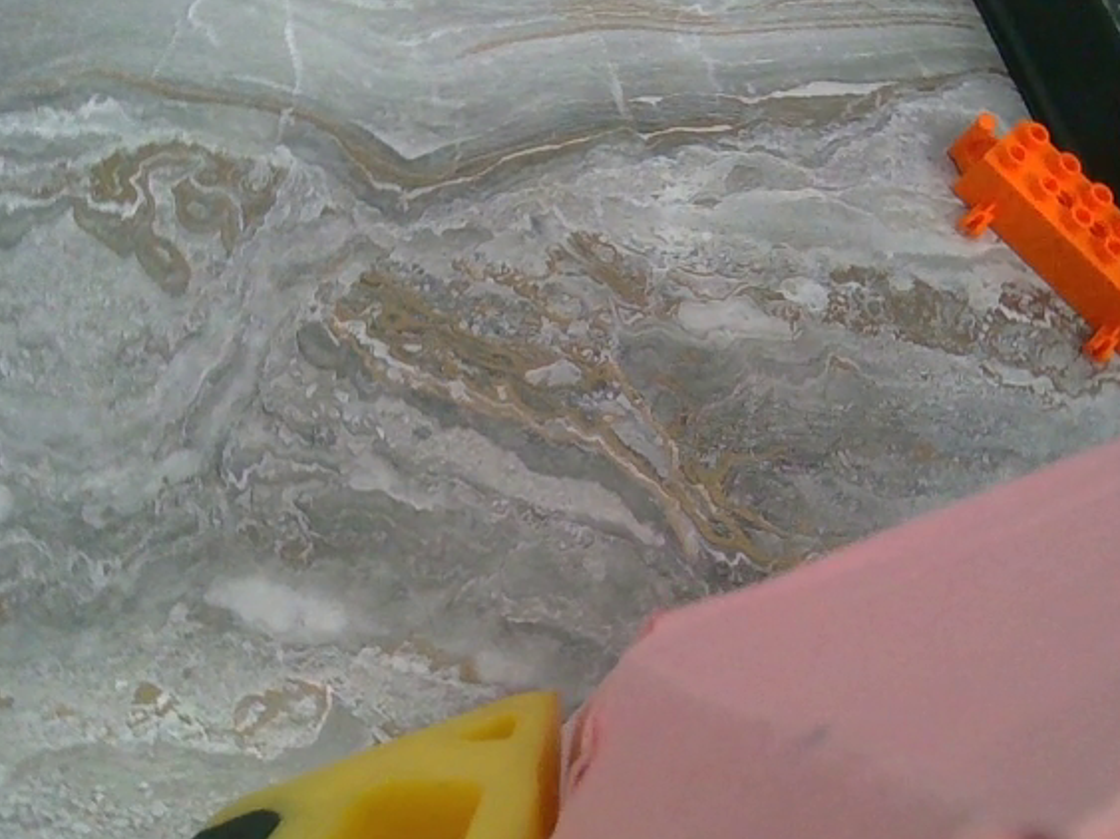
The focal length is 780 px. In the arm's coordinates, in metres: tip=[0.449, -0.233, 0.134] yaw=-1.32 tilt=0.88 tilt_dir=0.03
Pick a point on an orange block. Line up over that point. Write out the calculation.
Orange block: at (1029, 191)
Spot straight below the gripper: (495, 754)
Offset right in the picture ≈ 0.179 m
Offset up in the picture ≈ 0.188 m
Picture right, in the arm's axes = (cos(yaw), sin(yaw)) = (cos(-1.32), sin(-1.32)) = (0.248, -0.969)
Picture up, in the arm's axes = (-sin(yaw), cos(yaw)) = (0.969, 0.248)
Move = offset right × picture right + offset up × picture up = 0.179 × (0.248, -0.969) + 0.188 × (0.969, 0.248) = (0.227, -0.127) m
New position = tip + move = (0.449, -0.233) + (0.227, -0.127) = (0.676, -0.360) m
Length of the move = √(0.227² + (-0.127)²) = 0.260 m
Lined up before the move (within 0.02 m)? 0.260 ≥ 0.02, so no
